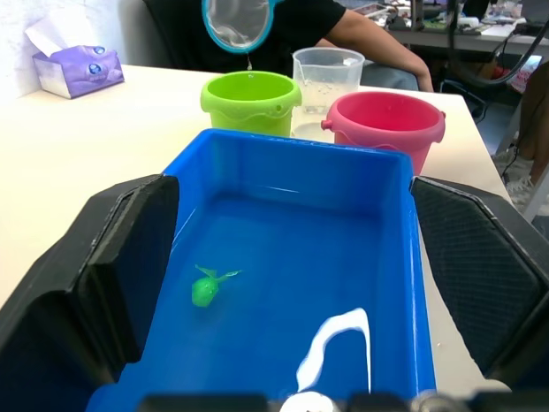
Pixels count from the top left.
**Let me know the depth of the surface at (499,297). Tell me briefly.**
Close to 6.2cm.

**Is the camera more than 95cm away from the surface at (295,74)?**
No.

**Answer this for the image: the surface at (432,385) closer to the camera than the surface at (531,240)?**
No.

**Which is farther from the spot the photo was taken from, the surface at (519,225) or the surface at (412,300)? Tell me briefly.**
Looks like the surface at (412,300).

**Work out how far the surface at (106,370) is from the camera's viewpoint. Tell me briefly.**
6.5cm.

